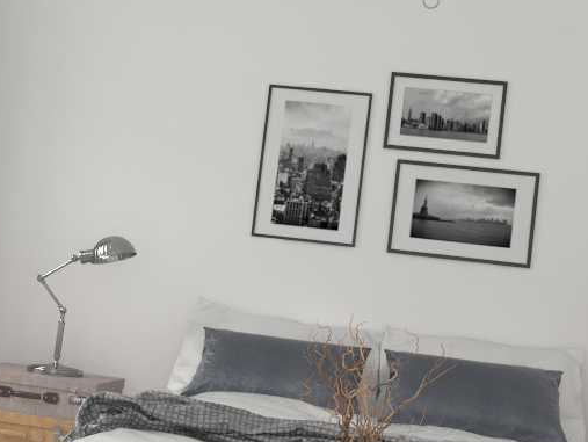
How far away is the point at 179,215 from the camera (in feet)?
17.9

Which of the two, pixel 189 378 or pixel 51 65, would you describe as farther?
pixel 51 65

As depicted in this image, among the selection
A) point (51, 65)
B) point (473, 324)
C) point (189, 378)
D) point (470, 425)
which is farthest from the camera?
point (51, 65)

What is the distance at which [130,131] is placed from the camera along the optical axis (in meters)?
5.53

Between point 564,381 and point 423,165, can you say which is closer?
point 564,381

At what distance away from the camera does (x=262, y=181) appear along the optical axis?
5423 millimetres

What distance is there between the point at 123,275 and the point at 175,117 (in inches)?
35.0

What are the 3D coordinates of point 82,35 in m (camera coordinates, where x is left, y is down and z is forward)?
(1.16, -1.02, 5.61)

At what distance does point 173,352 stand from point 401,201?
1.43 meters

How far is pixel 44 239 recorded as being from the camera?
5.51 m

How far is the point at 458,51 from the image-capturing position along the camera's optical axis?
5.41m

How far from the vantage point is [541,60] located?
5367 millimetres

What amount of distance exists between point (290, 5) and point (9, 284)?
83.9 inches

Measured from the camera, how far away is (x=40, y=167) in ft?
18.2

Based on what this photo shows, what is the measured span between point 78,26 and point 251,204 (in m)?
1.38

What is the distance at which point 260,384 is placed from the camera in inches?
182

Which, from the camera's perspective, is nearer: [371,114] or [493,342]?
[493,342]

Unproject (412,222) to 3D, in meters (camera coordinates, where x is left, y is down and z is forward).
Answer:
(-0.61, 0.01, 5.33)

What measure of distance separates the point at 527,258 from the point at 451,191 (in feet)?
1.65

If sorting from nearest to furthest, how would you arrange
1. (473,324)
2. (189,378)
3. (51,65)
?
(189,378), (473,324), (51,65)

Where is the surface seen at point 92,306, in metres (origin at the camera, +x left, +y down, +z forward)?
(1.08, 0.46, 5.44)

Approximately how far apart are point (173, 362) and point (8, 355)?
906 mm

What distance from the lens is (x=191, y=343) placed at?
504 centimetres
